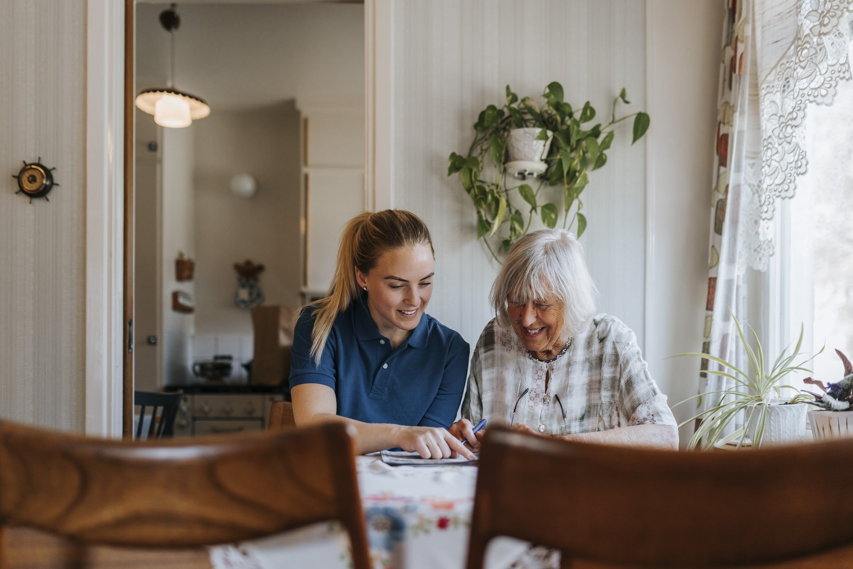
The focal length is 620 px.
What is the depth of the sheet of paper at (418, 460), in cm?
118.2
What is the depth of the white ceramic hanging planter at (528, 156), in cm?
216.4
